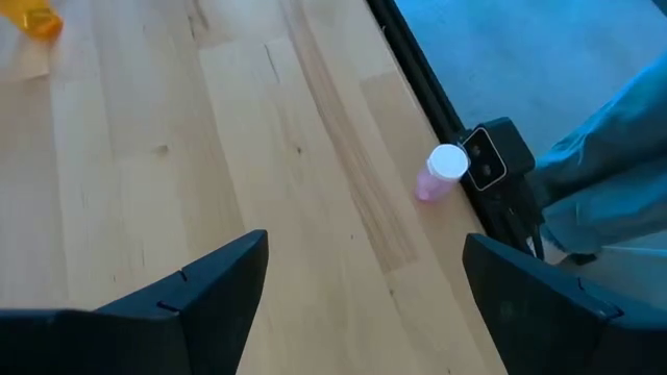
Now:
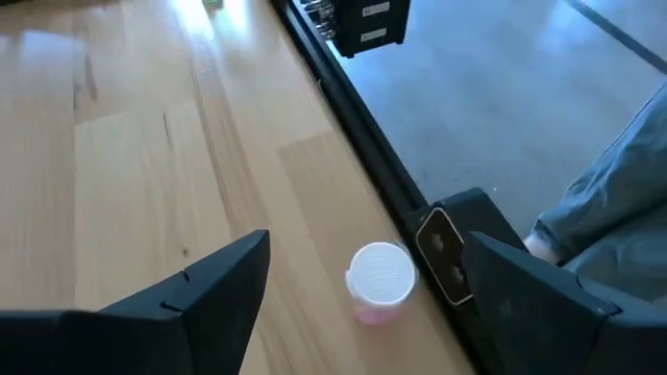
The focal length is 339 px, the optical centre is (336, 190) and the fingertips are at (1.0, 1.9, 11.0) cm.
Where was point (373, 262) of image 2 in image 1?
[443, 154]
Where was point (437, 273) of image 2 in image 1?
[471, 171]
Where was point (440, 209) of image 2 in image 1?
[482, 129]
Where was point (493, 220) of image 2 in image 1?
[515, 138]
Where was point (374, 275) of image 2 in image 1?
[444, 161]
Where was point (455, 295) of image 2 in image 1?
[481, 183]
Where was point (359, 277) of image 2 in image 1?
[436, 161]
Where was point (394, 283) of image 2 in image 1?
[455, 166]
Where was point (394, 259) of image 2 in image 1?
[455, 154]
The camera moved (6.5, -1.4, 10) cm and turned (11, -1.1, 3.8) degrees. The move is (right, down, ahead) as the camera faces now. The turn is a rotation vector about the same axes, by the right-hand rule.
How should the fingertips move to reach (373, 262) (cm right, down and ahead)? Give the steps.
Match in image 1: (443, 154)
Lens distortion: small
Without the rotation = (443, 154) rotated by (-11, 1.1, -3.8) degrees = (449, 212)
Parallax in x = 449 − 373 = 76 px
Pixels from centre = 449 − 336 = 113 px
Depth = (focal length × move right − pixels from centre × move ahead) / parallax = (339 × 6.5 − 113 × 10) / 76 = (2203.5 − 1130) / 76 = 1073.5 / 76 = 14.1 cm
Right of the camera = (x − centre x) × depth / focal length = (373 − 336) × 14.1 / 339 = 1.5 cm
Down from the camera = (y − centre y) × depth / focal length = (262 − 190) × 14.1 / 339 = 3.0 cm
From the fingertips = (right, down, depth) − fingertips = (1.5, 3.0, 14.1) − (1.0, 1.9, 11.0) = (0.5, 1.1, 3.1) cm
If I closed now, would that point be between the fingertips? no
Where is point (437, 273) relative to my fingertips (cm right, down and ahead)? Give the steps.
Match in image 1: (471, 171)
Lens distortion: small
Without the rotation = (471, 171) rotated by (-11, 1.1, -3.8) degrees = (480, 227)
Parallax in y = 227 − 273 = -46 px
Pixels from centre = 227 − 190 = 37 px
Depth = (focal length × move down − pixels from centre × move ahead) / parallax = (339 × (-1.4) − 37 × 10) / (-46) = (-474.6 − 370) / (-46) = -844.6 / (-46) = 18.4 cm
Right of the camera = (x − centre x) × depth / focal length = (437 − 336) × 18.4 / 339 = 5.5 cm
Down from the camera = (y − centre y) × depth / focal length = (273 − 190) × 18.4 / 339 = 4.5 cm
From the fingertips = (right, down, depth) − fingertips = (5.5, 4.5, 18.4) − (1.0, 1.9, 11.0) = (4.5, 2.6, 7.4) cm
If I closed now, would that point be between the fingertips? no
